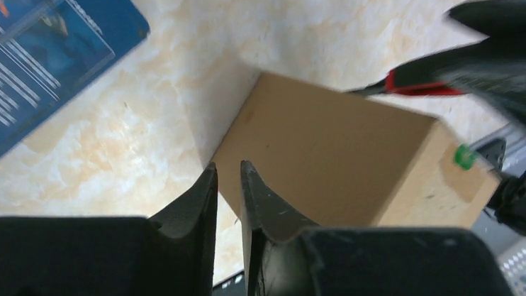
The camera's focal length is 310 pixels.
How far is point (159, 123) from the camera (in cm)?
27.7
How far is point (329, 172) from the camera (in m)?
0.184
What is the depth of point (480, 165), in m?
0.171
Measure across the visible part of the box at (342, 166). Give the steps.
Physical size ≈ 20.2 cm
Opposite edges: (225, 137), (485, 203)
Size in pixels = √((485 - 225)² + (203 - 137)²) = 268 px
